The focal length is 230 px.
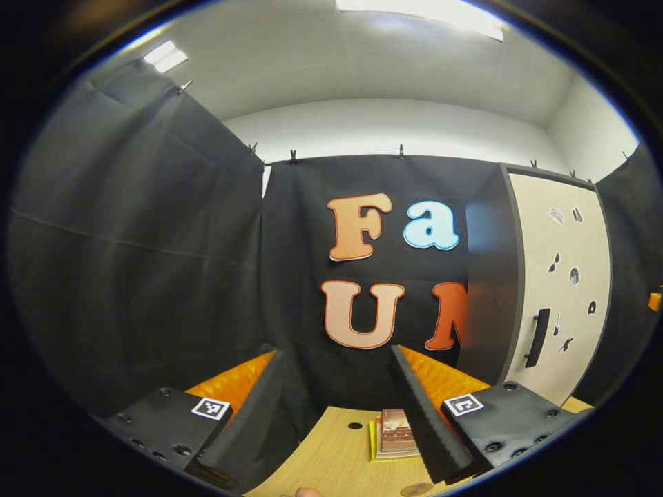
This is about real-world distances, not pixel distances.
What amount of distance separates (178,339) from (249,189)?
2.560 feet

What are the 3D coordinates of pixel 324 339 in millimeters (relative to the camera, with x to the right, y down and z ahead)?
(-33, 457, 896)

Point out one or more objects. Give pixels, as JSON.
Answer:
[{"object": "handle", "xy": [536, 338]}, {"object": "round brown coaster", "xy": [416, 489]}, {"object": "table", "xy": [336, 459]}]

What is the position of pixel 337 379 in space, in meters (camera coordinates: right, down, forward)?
(0.024, 0.677, 0.839)

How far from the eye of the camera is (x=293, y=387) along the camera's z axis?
2.792 feet

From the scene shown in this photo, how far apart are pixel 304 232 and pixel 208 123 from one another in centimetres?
69.2

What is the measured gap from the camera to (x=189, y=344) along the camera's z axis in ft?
1.689

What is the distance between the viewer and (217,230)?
72.7 cm

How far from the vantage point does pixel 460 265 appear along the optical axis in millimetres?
776

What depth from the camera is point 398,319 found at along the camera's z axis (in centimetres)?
80.4

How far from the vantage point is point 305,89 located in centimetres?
175.4

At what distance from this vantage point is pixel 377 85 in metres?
1.585

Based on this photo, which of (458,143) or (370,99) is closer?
(458,143)

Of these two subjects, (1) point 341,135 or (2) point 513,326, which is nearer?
(2) point 513,326

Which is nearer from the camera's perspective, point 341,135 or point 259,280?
point 259,280

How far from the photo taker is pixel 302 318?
3.097 ft

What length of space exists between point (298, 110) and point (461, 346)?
2558 mm

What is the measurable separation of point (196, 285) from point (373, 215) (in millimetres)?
768
